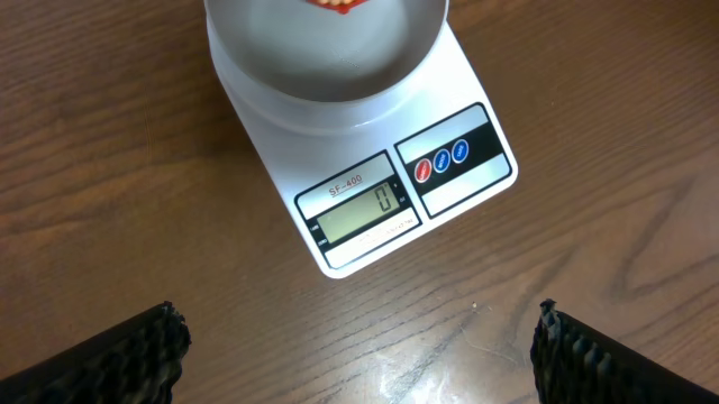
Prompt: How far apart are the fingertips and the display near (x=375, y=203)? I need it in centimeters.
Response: approx. 14.7 centimeters

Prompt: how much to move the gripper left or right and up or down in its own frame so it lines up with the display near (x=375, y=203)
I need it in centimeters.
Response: right 0.9 centimeters, then down 3.3 centimeters

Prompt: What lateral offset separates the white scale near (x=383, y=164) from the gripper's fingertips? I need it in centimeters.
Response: right 1.4 centimeters

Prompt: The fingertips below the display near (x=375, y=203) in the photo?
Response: yes

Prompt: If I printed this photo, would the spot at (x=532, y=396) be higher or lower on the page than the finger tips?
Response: lower

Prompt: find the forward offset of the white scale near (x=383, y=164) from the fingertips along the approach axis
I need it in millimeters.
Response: approx. 153 millimeters

